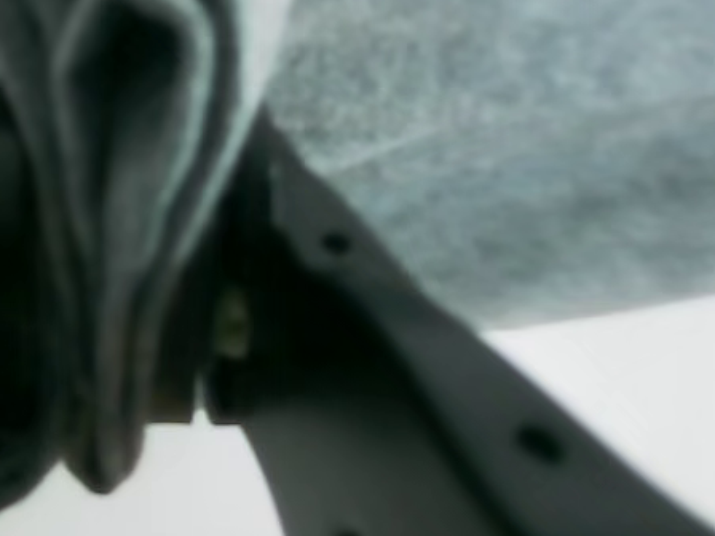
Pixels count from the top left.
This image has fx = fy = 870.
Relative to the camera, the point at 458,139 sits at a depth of 0.150m.
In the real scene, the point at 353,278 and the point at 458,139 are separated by 0.072m, point to point.
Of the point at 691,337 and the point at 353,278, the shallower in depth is the point at 353,278.
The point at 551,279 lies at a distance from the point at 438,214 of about 0.026m.
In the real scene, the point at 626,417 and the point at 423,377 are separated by 0.149m, point to point.
